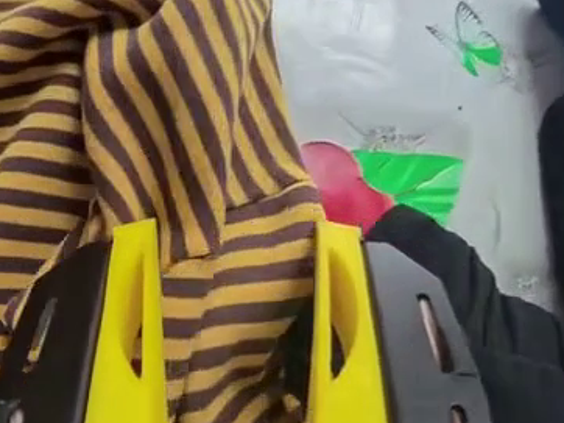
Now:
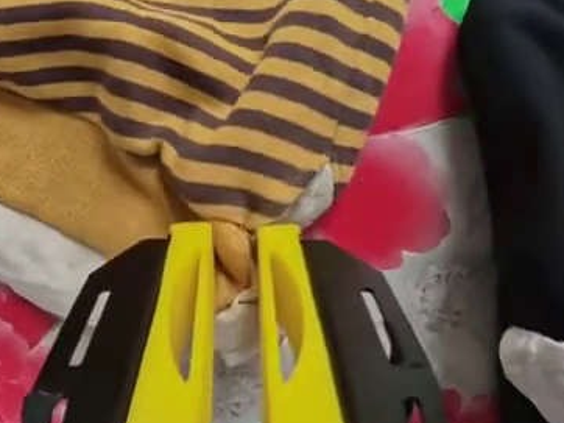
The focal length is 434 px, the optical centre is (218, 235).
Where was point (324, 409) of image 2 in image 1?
moved
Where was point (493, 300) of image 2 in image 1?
out of view
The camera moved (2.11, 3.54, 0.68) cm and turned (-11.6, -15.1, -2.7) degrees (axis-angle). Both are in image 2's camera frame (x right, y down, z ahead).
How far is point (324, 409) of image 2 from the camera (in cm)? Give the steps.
In image 1: it moved, so can't triangulate
Depth: about 7.0 cm
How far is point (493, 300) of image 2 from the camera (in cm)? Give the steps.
In image 1: out of view, so can't triangulate
Depth: about 16.4 cm
